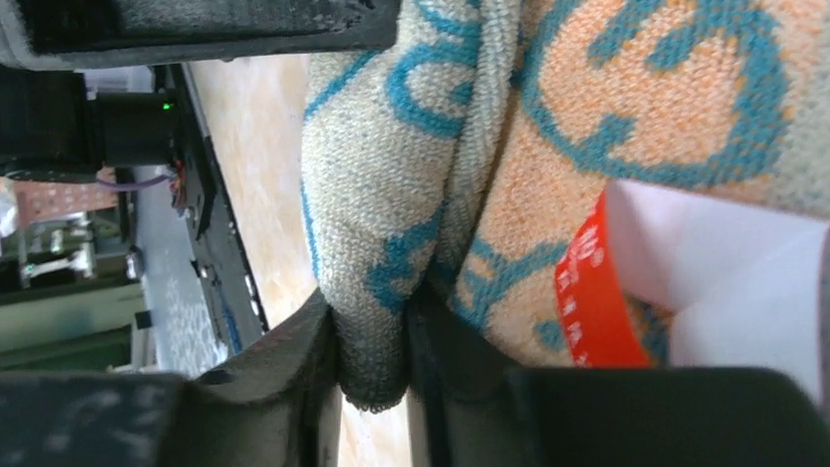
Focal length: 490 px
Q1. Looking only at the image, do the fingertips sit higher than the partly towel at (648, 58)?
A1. no

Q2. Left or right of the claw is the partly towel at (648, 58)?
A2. right

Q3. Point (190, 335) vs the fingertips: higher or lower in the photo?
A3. lower

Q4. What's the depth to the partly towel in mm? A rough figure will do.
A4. 92

